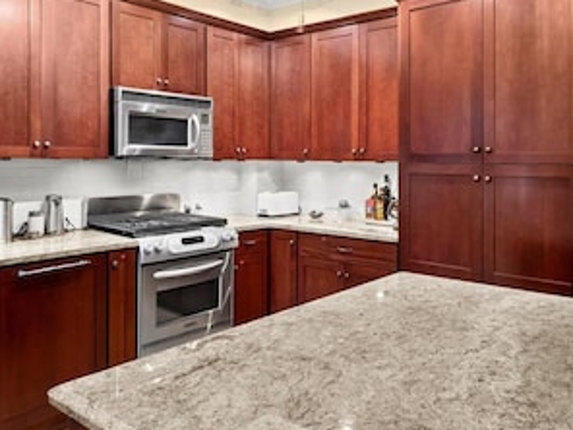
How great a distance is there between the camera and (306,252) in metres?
3.87

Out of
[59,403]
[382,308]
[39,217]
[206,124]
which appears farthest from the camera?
[206,124]

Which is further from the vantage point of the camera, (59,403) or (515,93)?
(515,93)

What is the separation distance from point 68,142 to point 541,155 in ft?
8.66

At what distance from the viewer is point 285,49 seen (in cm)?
426

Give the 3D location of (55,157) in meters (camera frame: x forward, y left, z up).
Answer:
(3.10, 1.36, 0.35)

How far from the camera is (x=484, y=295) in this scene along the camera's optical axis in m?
1.82

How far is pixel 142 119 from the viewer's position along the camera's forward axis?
11.2 feet

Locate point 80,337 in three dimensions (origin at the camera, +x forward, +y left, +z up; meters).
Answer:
(2.88, 1.09, -0.63)

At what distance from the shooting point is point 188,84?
3755 mm

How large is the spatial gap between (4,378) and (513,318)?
7.52 feet

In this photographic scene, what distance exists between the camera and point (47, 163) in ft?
10.9

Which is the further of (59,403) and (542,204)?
(542,204)

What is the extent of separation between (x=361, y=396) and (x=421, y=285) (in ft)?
3.11

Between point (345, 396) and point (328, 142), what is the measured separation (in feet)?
10.4

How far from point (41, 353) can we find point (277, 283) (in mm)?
1735

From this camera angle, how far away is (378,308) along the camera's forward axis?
1.65 meters

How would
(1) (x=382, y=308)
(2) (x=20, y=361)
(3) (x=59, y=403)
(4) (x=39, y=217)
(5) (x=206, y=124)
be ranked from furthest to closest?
(5) (x=206, y=124), (4) (x=39, y=217), (2) (x=20, y=361), (1) (x=382, y=308), (3) (x=59, y=403)

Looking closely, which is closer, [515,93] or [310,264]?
[515,93]

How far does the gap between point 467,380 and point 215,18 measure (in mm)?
3401

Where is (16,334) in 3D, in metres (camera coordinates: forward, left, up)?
(2.62, 1.30, -0.56)

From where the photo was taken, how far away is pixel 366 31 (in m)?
3.79

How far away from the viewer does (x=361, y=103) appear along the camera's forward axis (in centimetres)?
387
